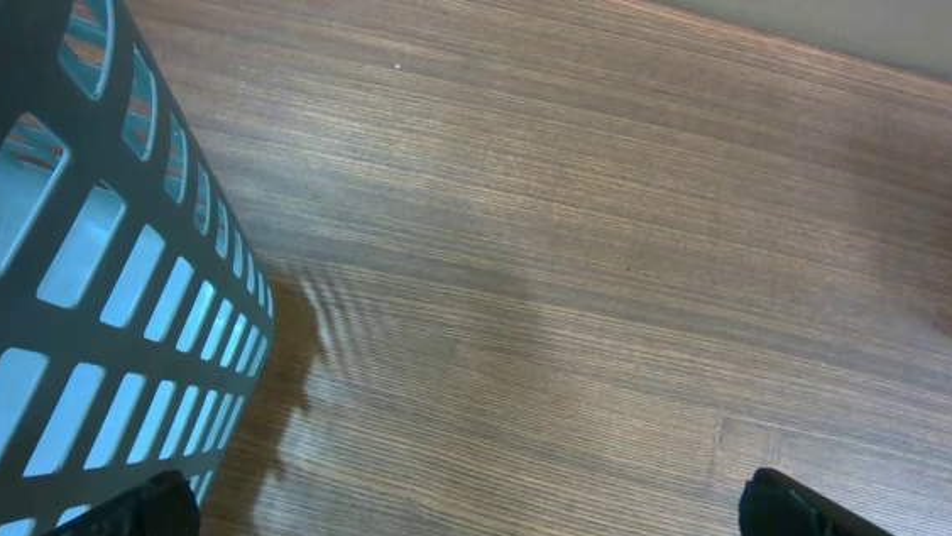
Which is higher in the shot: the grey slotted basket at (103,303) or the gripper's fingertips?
the grey slotted basket at (103,303)
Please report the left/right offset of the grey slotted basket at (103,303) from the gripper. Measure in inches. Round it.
left by 3
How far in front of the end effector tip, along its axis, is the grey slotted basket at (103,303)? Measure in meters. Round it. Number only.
0.05
